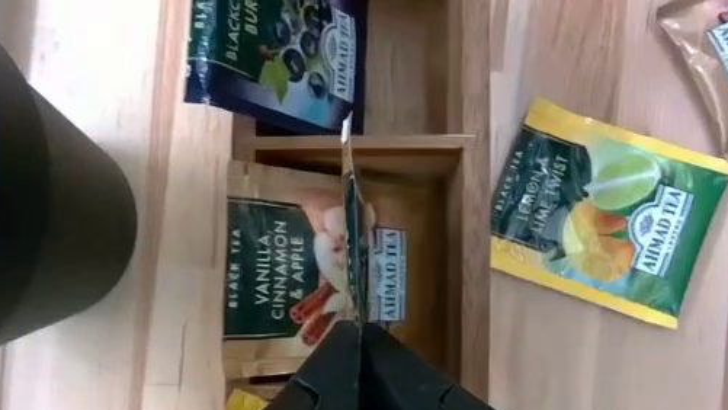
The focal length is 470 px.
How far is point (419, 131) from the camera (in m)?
0.184
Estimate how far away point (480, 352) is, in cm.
13.7
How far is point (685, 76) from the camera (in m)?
0.175
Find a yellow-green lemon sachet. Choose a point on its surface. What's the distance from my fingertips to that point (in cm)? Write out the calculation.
Where the fingertips would meet: pixel (367, 348), depth ≈ 11.0 cm
Yellow-green lemon sachet: pixel (608, 195), depth ≈ 17.4 cm
Ahead = object depth − fingertip depth = 17.4 − 11.0 = 6.4 cm
Right of the fingertips ≈ 9.6 cm
Down from the fingertips ≈ -4.5 cm
Distance = √(ahead² + right² + down²) = √(6.4² + 9.6² + (-4.5)²) = 12.4 cm
